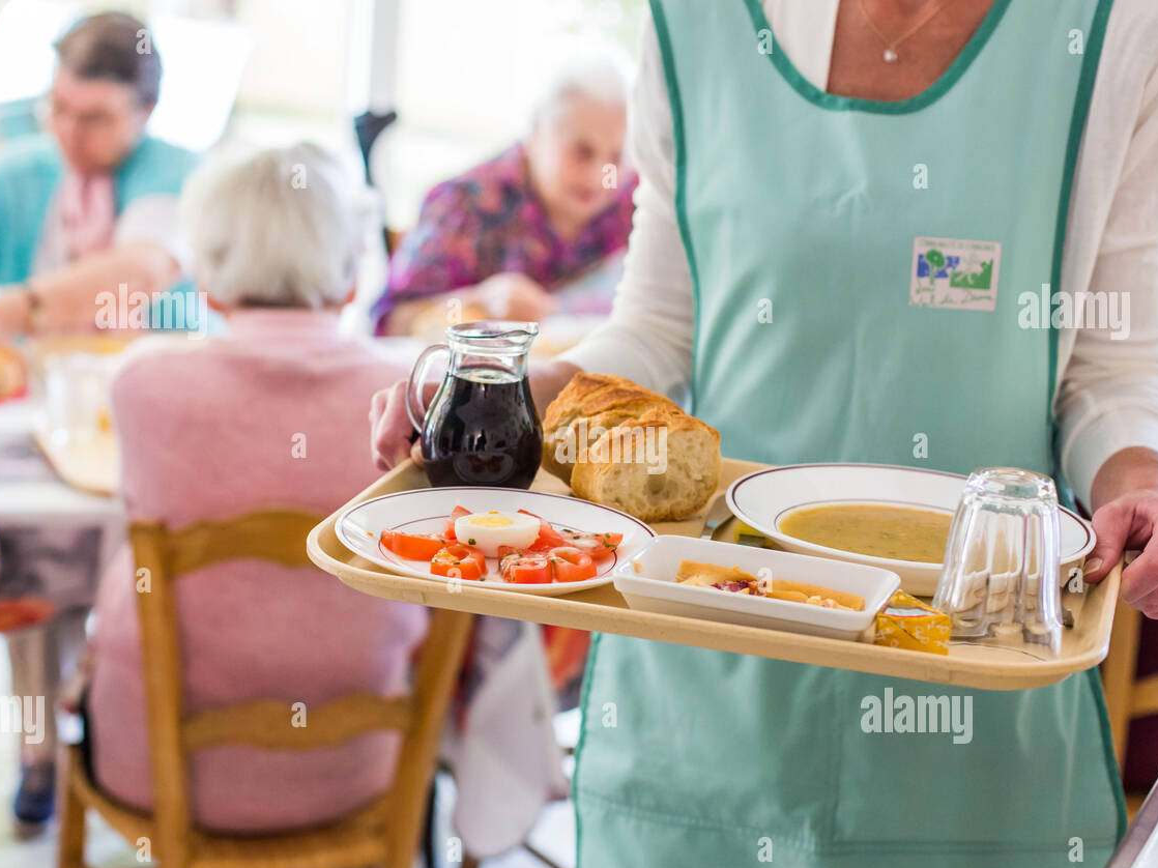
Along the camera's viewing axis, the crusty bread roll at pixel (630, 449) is one thousand one hundred fifty-three millimetres out.
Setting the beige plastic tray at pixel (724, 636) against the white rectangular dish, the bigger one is the beige plastic tray.
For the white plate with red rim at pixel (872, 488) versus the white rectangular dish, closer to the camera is the white rectangular dish.
